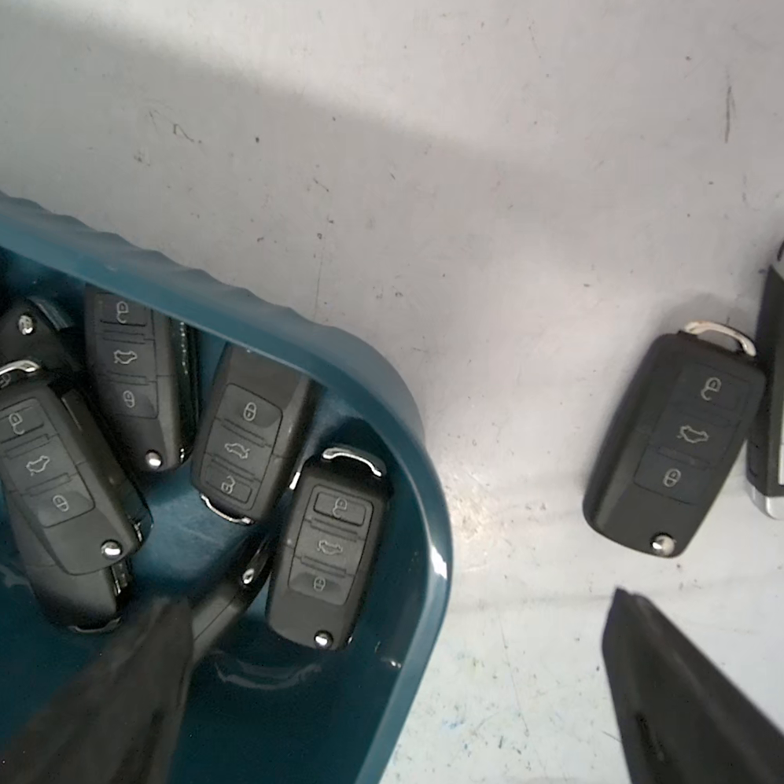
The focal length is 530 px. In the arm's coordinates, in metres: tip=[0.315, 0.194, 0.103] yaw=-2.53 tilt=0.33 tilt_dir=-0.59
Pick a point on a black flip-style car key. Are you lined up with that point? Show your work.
Black flip-style car key: at (264, 399)
Spot straight below the gripper: (413, 556)
Offset right in the picture ≈ -0.050 m
Offset up in the picture ≈ 0.019 m
Picture right, in the arm's axes = (cos(yaw), sin(yaw)) = (cos(-2.53), sin(-2.53)) = (-0.819, -0.574)
Picture up, in the arm's axes = (-sin(yaw), cos(yaw)) = (0.574, -0.819)
Move = offset right × picture right + offset up × picture up = -0.050 × (-0.819, -0.574) + 0.019 × (0.574, -0.819) = (0.052, 0.013) m
Target = tip + move = (0.315, 0.194) + (0.052, 0.013) = (0.367, 0.207) m
Length of the move = √(0.052² + 0.013²) = 0.054 m
Lined up (within 0.02 m)? 0.054 ≥ 0.02, so no
